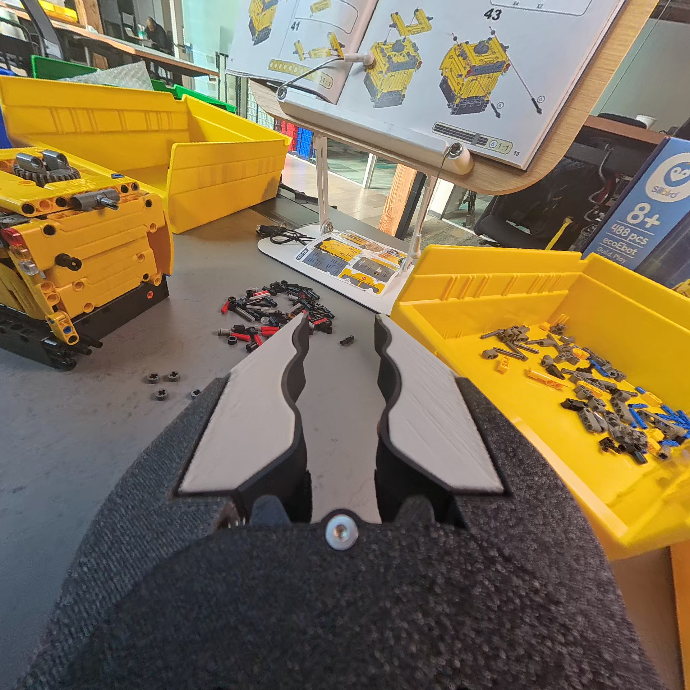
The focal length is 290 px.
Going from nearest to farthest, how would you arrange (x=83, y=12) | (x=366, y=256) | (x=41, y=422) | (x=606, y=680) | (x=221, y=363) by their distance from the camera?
(x=606, y=680) → (x=41, y=422) → (x=221, y=363) → (x=366, y=256) → (x=83, y=12)

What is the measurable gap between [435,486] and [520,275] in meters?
0.32

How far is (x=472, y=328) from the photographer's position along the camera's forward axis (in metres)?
0.33

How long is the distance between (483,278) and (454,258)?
0.176 ft

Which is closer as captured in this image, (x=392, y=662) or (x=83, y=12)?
(x=392, y=662)

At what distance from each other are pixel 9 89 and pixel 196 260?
26.7cm

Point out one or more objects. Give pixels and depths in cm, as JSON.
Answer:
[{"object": "blue product box", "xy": [649, 209], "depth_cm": 32.2}, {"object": "lone black pin", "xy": [347, 340], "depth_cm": 27.6}, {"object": "grey bench", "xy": [93, 429], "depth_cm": 16.9}, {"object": "yellow bin", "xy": [504, 291], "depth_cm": 31.7}, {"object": "stand", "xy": [325, 187], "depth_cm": 39.1}, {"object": "sticker sheet", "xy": [351, 265], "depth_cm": 38.6}]

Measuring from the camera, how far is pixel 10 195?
5.56 inches

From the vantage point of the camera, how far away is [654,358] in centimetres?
31.8

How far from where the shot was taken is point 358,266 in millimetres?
387

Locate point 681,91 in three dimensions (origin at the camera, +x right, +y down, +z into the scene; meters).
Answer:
(2.596, -1.953, 2.230)

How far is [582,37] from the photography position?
0.21 metres

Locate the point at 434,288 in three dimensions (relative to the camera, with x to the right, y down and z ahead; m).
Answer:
(0.082, -0.052, 0.265)

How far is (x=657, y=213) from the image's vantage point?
1.043 ft

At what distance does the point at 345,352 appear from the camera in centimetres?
27.2

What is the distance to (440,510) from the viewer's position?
6.5 centimetres

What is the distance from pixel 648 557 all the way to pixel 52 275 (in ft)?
1.32

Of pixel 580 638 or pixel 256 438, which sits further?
pixel 256 438
